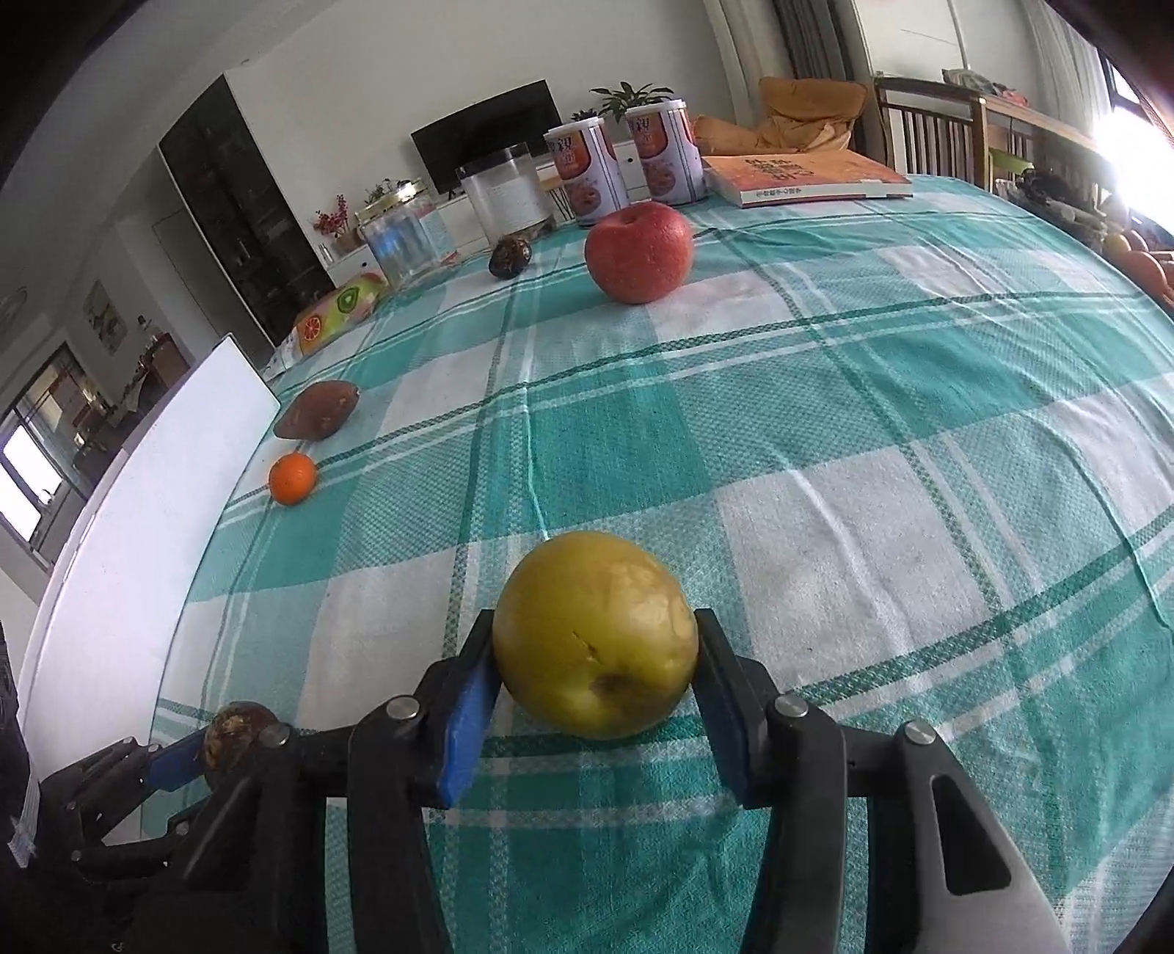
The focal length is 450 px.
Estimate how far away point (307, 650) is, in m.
0.164
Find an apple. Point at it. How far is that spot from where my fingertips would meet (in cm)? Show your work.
Where the fingertips would meet: pixel (598, 629), depth ≈ 12.9 cm
Apple: pixel (593, 624), depth ≈ 8.5 cm
Ahead = object depth - fingertip depth = 8.5 - 12.9 = -4.4 cm
Right of the fingertips ≈ -0.1 cm
Down from the fingertips ≈ -1.4 cm
Distance = √(ahead² + right² + down²) = √((-4.4)² + (-0.1)² + (-1.4)²) = 4.6 cm
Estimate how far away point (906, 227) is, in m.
0.254
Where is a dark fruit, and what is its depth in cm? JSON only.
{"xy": [511, 253], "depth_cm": 35.3}
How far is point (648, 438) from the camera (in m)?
0.183
